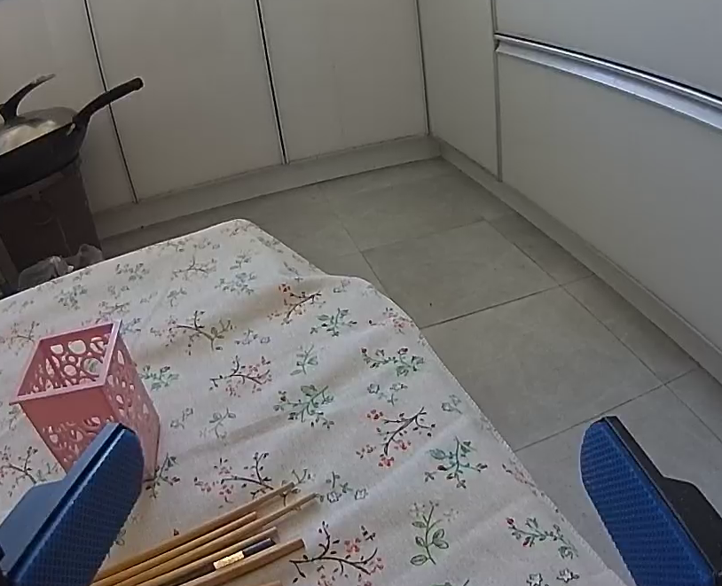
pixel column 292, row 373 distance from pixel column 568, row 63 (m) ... 0.681
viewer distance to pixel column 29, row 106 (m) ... 1.075
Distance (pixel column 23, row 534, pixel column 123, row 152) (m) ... 1.351
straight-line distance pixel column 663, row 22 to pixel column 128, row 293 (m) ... 0.740
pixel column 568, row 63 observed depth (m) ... 0.790
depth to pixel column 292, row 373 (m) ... 0.457
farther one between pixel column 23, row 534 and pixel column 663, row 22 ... pixel column 663, row 22
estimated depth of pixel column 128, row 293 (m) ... 0.588
